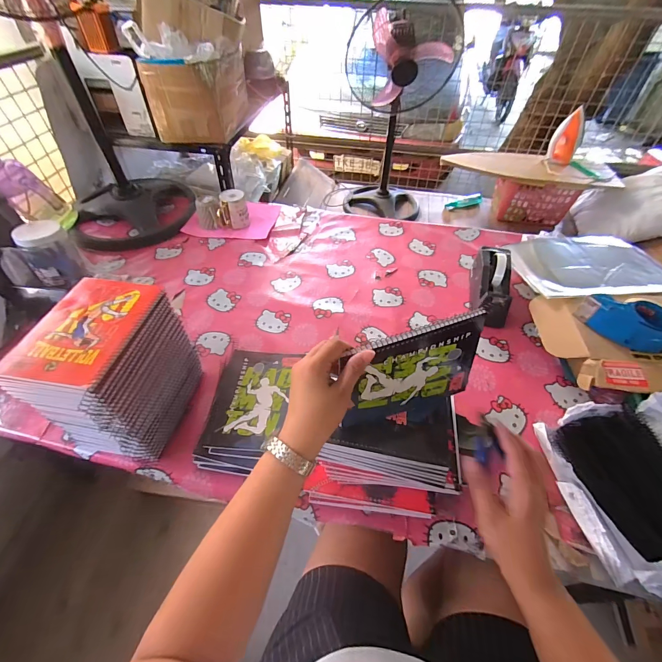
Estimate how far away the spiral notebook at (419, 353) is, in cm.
43.4
